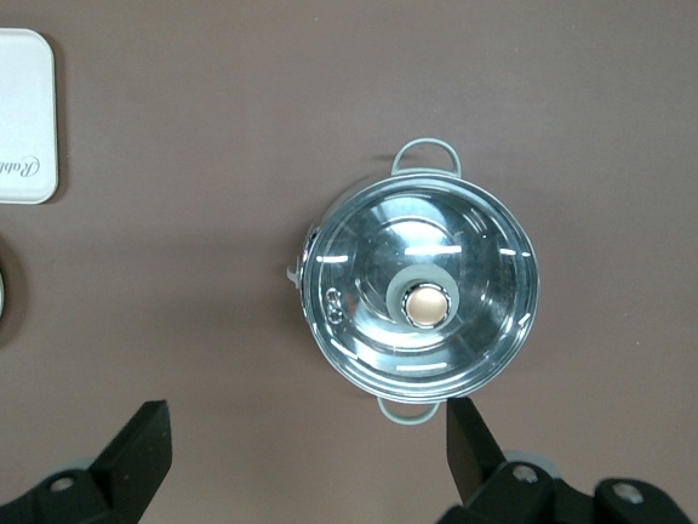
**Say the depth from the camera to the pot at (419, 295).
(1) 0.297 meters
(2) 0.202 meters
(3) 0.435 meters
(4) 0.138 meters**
(3)

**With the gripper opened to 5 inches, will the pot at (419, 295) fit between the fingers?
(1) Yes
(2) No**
(2)

